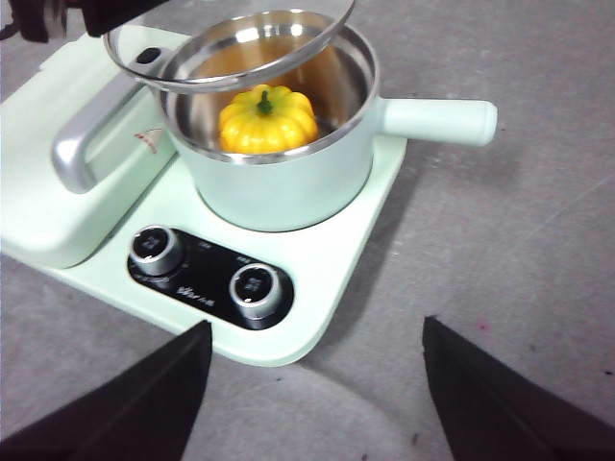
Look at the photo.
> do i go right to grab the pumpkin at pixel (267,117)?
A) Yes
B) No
B
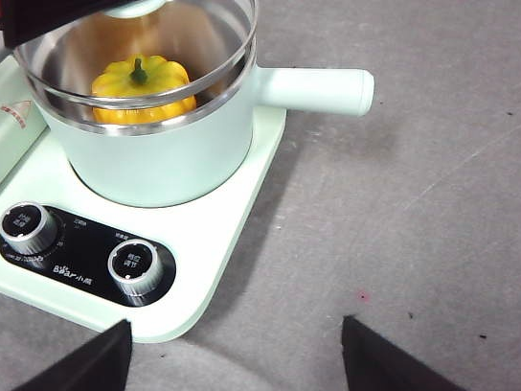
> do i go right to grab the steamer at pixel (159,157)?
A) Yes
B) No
B
